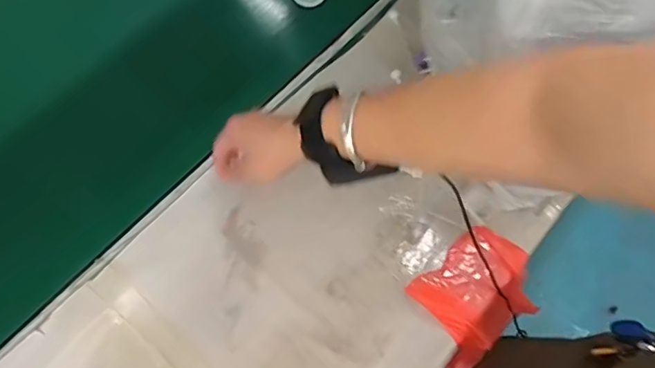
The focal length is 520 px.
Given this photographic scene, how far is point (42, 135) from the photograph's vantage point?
0.703 m

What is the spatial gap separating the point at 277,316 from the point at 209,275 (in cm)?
8.5

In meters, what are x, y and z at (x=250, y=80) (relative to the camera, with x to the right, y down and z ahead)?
(-0.114, -0.154, 0.791)

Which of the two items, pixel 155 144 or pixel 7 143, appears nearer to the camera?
pixel 7 143

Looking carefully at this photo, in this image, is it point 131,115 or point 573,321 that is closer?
point 131,115

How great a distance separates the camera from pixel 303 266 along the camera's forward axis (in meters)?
0.573

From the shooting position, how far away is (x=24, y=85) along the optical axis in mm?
699

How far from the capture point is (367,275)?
0.569 metres

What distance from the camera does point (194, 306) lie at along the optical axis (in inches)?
21.82

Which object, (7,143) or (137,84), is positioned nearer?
(7,143)

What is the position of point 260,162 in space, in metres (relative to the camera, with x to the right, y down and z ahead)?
(-0.062, -0.019, 0.485)

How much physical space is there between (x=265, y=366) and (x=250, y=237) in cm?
13.8

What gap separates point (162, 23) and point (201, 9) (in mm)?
60

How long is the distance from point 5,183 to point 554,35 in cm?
65.2

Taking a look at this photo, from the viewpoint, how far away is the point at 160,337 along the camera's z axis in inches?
21.25

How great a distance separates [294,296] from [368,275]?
0.083 m

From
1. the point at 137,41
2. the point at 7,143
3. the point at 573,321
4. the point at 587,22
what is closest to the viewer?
the point at 587,22

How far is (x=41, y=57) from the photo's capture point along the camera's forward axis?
712 mm

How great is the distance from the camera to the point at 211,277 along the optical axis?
0.565m

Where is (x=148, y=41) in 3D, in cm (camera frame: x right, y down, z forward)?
(-25.6, -20.3, 76.2)

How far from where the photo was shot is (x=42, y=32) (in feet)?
2.336

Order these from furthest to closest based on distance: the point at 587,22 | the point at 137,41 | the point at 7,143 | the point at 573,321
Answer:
the point at 573,321
the point at 137,41
the point at 7,143
the point at 587,22

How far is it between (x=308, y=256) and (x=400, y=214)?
4.41 inches
